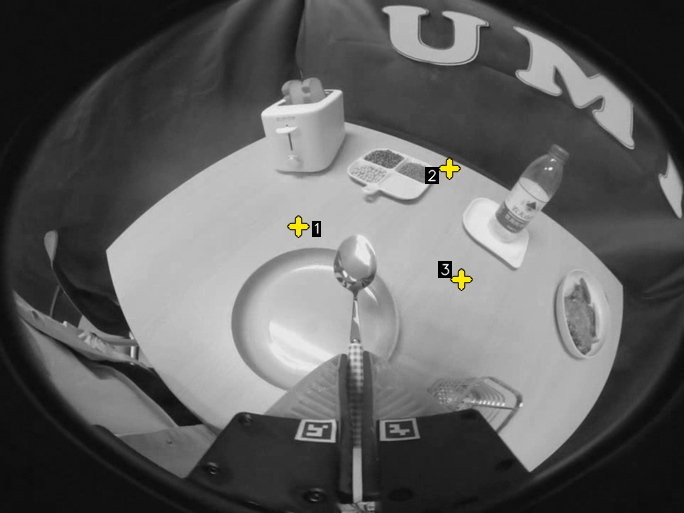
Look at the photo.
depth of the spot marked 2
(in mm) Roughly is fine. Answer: Roughly 475 mm.
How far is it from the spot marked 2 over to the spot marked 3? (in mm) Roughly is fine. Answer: Roughly 333 mm.
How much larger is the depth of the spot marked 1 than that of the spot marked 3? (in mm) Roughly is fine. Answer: Roughly 66 mm.
